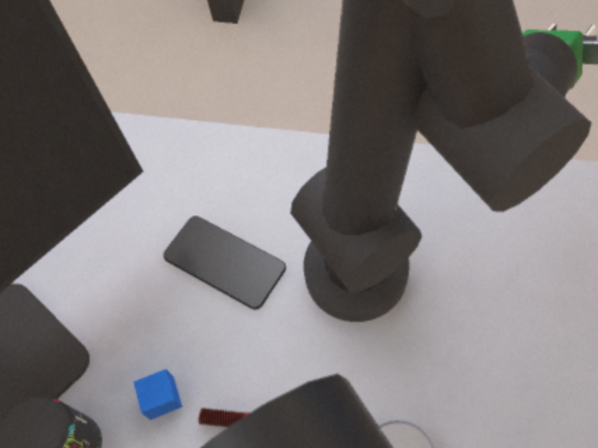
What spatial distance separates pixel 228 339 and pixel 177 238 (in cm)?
16.0

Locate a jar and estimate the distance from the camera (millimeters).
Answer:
(49, 438), 726 millimeters

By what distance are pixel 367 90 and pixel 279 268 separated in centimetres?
42.1

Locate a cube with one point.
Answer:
[157,394]

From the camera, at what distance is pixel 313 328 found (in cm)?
86.9

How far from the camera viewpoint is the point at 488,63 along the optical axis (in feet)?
1.517

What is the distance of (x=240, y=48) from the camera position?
2.155 metres

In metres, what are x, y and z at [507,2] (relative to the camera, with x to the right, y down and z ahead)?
(0.144, -0.153, 0.449)

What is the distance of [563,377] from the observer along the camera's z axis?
811 mm

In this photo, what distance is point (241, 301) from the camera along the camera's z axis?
886mm

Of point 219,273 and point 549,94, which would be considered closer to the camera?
point 549,94

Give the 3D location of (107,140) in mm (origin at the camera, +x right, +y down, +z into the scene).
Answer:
(-208, -91, 755)

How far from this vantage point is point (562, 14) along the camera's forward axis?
2119mm

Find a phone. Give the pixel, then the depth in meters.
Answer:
(224, 262), 0.912 meters

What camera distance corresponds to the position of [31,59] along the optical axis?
0.614 meters

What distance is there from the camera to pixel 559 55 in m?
0.586

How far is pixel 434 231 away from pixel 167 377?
39.1cm

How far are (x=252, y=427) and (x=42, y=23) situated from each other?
0.472 m

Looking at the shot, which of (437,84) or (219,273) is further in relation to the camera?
(219,273)
